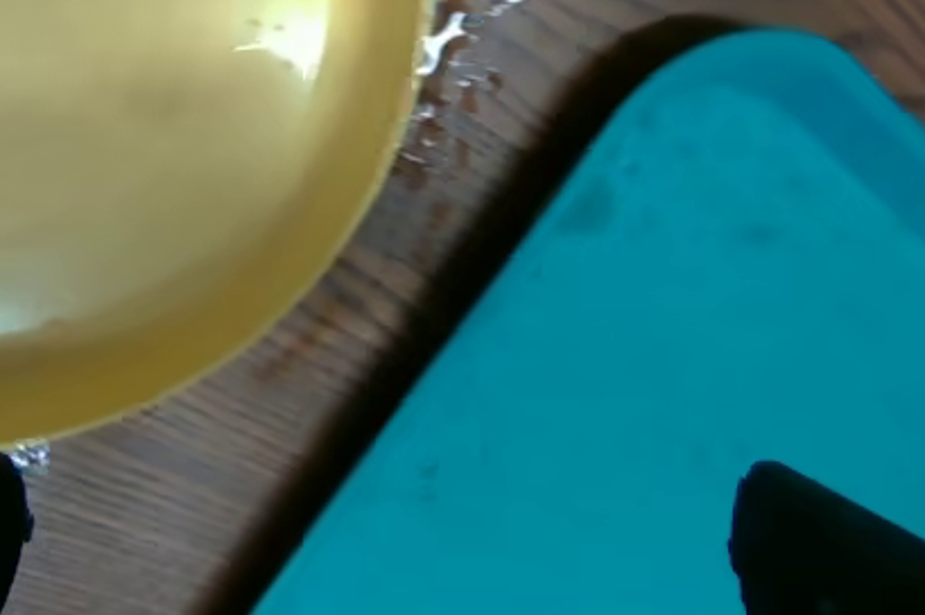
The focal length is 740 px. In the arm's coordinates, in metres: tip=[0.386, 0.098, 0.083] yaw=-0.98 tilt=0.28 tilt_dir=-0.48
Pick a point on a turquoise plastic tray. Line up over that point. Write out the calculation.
Turquoise plastic tray: pixel (774, 297)
Spot straight below the gripper: (299, 294)
Offset right in the picture ≈ 0.147 m
Offset up in the picture ≈ -0.025 m
Picture right, in the arm's axes = (cos(yaw), sin(yaw)) = (cos(-0.98), sin(-0.98)) = (0.557, -0.830)
Picture up, in the arm's axes = (-sin(yaw), cos(yaw)) = (0.830, 0.557)
Move = offset right × picture right + offset up × picture up = 0.147 × (0.557, -0.830) + (-0.025) × (0.830, 0.557) = (0.061, -0.136) m
Target = tip + move = (0.386, 0.098) + (0.061, -0.136) = (0.447, -0.038) m
Distance to move = √(0.061² + (-0.136)²) = 0.149 m
Lined up before moving (within 0.02 m)? 0.149 ≥ 0.02, so no
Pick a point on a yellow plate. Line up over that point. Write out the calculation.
Yellow plate: pixel (37, 39)
Spot straight below the gripper: (299, 294)
Offset right in the picture ≈ -0.049 m
Offset up in the picture ≈ 0.051 m
Picture right, in the arm's axes = (cos(yaw), sin(yaw)) = (cos(-0.98), sin(-0.98)) = (0.557, -0.830)
Picture up, in the arm's axes = (-sin(yaw), cos(yaw)) = (0.830, 0.557)
Move = offset right × picture right + offset up × picture up = -0.049 × (0.557, -0.830) + 0.051 × (0.830, 0.557) = (0.015, 0.069) m
Target = tip + move = (0.386, 0.098) + (0.015, 0.069) = (0.401, 0.167) m
Distance to move = √(0.015² + 0.069²) = 0.071 m
Lined up before moving (within 0.02 m)? 0.071 ≥ 0.02, so no
